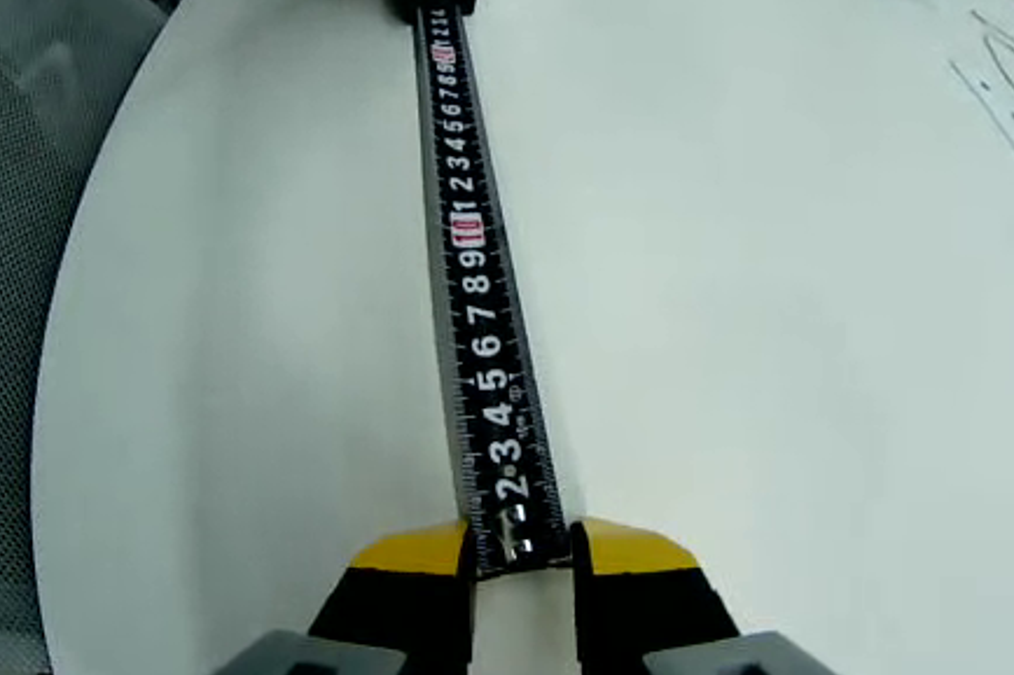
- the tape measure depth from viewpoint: 12.1cm
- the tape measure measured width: 2.4cm
